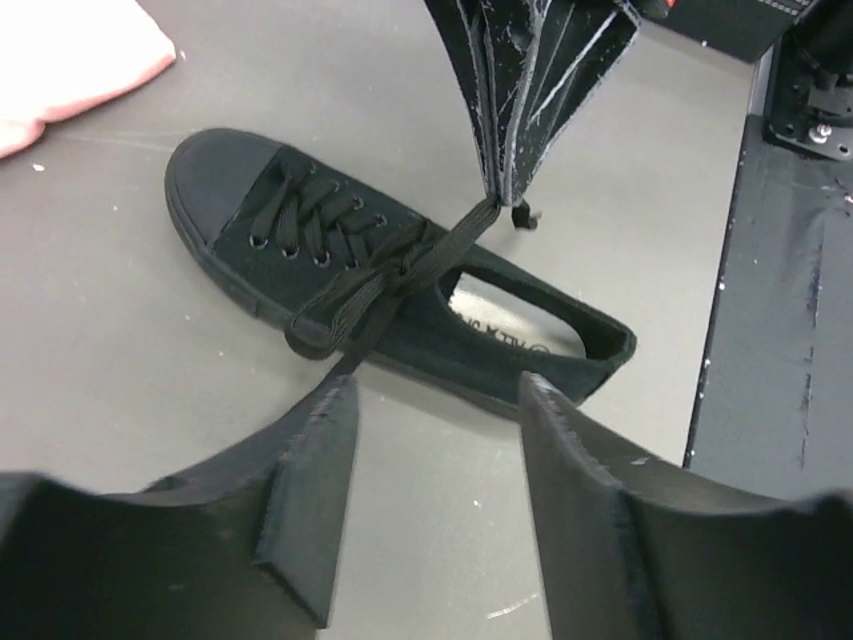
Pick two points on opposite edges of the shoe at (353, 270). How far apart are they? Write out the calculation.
Physical size ≈ 23.0 cm
Opposite edges: (174, 224), (635, 343)
Size in the image = √((635 - 174)² + (343 - 224)²) = 476 px
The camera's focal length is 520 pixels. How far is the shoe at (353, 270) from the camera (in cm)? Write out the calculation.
Depth = focal length · physical size / size in the image = 520 · 23.0 / 476 = 25.1 cm
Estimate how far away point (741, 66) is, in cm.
39.8
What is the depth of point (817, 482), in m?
0.285
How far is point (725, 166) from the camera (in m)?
0.362
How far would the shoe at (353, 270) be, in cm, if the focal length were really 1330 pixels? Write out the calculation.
Depth = focal length · physical size / size in the image = 1330 · 23.0 / 476 = 64.3 cm
